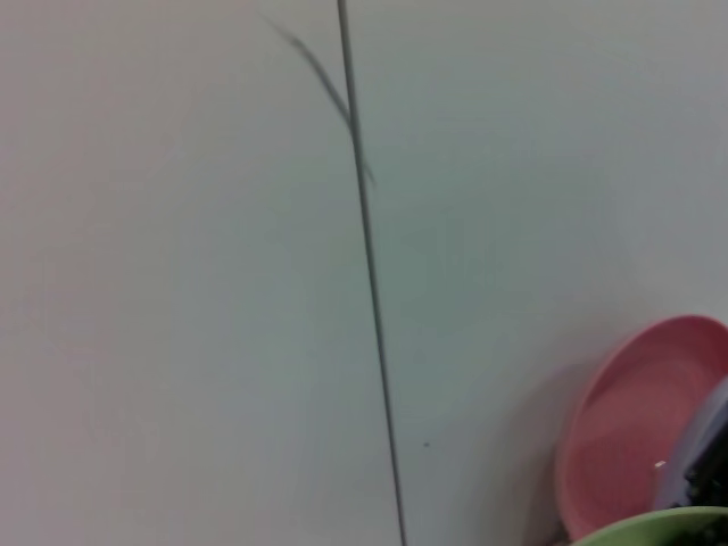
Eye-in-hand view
1. From the camera's point of view, is the point at column 54, row 211 more than 20 inches away? (Y/N)
N
2. How far do you reckon the point at column 209, row 181 is from the point at column 211, row 60 (inches)? Digits only.
2.2
3. If I'm looking through this camera, how far away is the point at column 211, row 60 (inches)? Digits only.
12.7
4. Identify the one closer to the camera: the point at column 327, row 211 or the point at column 47, row 306.
point at column 47, row 306
5. How far is the point at column 327, row 211 located from the point at column 220, row 341 (inches)? Digits only.
3.5
6. Estimate the real-world distance between the point at column 47, row 306 and the point at column 54, row 211. (Unit: inches) Digits only.
1.7
7. Tell me the distance from the camera to the point at column 209, row 181. (Unit: inches) Digits only.
13.2
